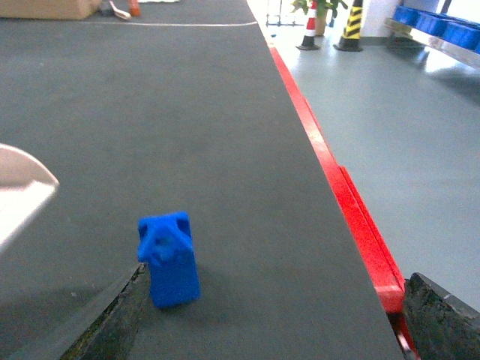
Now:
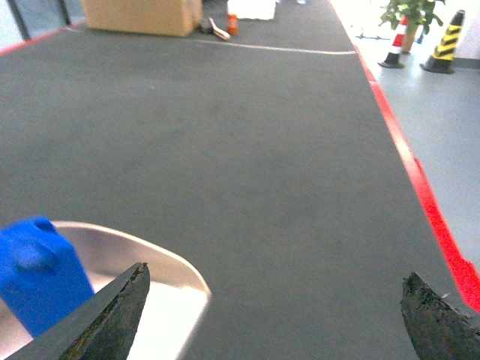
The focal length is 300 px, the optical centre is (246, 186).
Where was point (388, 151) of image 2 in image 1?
[280, 95]
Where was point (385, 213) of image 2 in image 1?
[273, 140]
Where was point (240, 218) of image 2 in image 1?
[129, 161]
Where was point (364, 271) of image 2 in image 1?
[247, 184]
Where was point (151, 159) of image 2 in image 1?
[37, 125]
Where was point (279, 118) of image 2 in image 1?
[177, 79]
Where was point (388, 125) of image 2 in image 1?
[282, 76]
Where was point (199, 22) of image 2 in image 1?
[97, 4]
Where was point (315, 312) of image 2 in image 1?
[197, 221]
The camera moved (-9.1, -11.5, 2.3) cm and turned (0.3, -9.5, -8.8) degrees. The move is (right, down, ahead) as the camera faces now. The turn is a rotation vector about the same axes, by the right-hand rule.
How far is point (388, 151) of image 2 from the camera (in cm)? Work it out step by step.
In image 1: (280, 95)
Lens distortion: small
With the camera's turn undone = (280, 95) rotated by (-0.3, 9.5, 8.8) degrees = (346, 104)
Disparity in y = 104 - 151 = -47 px
Pixels from centre = 104 - 186 = -82 px
Depth = (focal length * move down - pixels from centre * move ahead) / disparity = (300 * (-11.5) - (-82) * 2.3) / (-47) = (-3450 - (-188.6)) / (-47) = -3261.4 / (-47) = 69.4 cm
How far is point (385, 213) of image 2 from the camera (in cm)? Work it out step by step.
In image 1: (273, 140)
Lens distortion: small
With the camera's turn undone = (273, 140) rotated by (-0.3, 9.5, 8.8) degrees = (331, 149)
Disparity in y = 149 - 213 = -64 px
Pixels from centre = 149 - 186 = -37 px
Depth = (focal length * move down - pixels from centre * move ahead) / disparity = (300 * (-11.5) - (-37) * 2.3) / (-64) = (-3450 - (-85.1)) / (-64) = -3364.9 / (-64) = 52.6 cm
